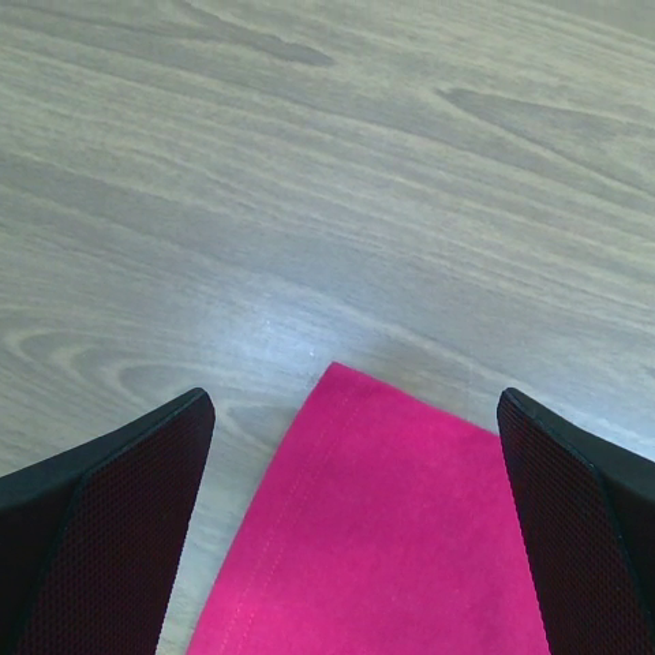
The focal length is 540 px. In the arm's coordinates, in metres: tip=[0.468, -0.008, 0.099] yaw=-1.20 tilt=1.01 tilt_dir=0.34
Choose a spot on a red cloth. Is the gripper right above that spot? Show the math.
Red cloth: at (378, 545)
Going straight down, the gripper lands at: (352, 402)
Gap right in the picture ≈ 0.010 m
Gap up in the picture ≈ -0.059 m
Picture right, in the arm's axes = (cos(yaw), sin(yaw)) = (cos(-1.20), sin(-1.20)) = (0.362, -0.932)
Picture up, in the arm's axes = (-sin(yaw), cos(yaw)) = (0.932, 0.362)
Move = gap right * picture right + gap up * picture up = 0.010 * (0.362, -0.932) + (-0.059) * (0.932, 0.362) = (-0.051, -0.031) m
Goal = tip + move = (0.468, -0.008) + (-0.051, -0.031) = (0.417, -0.039) m
Distance to move = sqrt((-0.051)^2 + (-0.031)^2) = 0.060 m
Lined up (within 0.02 m)? 0.060 >= 0.02, so no
